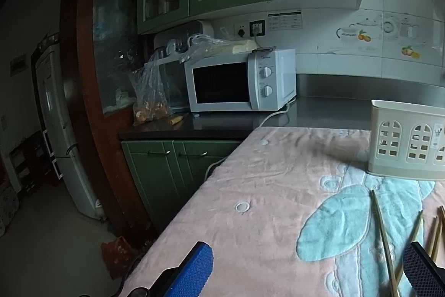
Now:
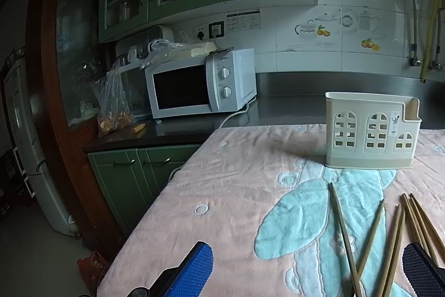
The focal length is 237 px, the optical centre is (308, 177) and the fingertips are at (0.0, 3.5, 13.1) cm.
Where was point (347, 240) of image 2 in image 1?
[387, 248]
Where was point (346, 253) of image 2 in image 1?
[385, 260]
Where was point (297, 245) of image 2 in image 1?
[338, 250]
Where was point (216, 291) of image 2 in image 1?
[257, 290]
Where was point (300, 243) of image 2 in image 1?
[341, 248]
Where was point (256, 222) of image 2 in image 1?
[299, 224]
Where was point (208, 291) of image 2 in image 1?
[249, 289]
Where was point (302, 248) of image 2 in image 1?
[343, 253]
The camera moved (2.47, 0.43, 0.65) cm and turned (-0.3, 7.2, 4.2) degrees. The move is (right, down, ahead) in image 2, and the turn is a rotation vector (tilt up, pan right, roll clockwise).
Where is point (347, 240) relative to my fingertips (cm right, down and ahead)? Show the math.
Match in image 1: (387, 248)
Lens distortion: too large to triangulate
Depth by eye ≈ 30.9 cm
Right of the camera ≈ 5.3 cm
Down from the camera ≈ 8.5 cm
Offset = (right, down, depth) - fingertips = (5.3, 8.5, 30.9) - (0.0, 3.5, 13.1) = (5.3, 5.0, 17.8) cm
Is that point where the fingertips would close? no
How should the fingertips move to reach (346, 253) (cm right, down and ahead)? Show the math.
Match in image 1: (385, 260)
Lens distortion: too large to triangulate
Depth by eye ≈ 29.6 cm
Right of the camera ≈ 4.9 cm
Down from the camera ≈ 9.9 cm
Offset = (right, down, depth) - fingertips = (4.9, 9.9, 29.6) - (0.0, 3.5, 13.1) = (4.9, 6.4, 16.5) cm
Is that point where the fingertips would close? no
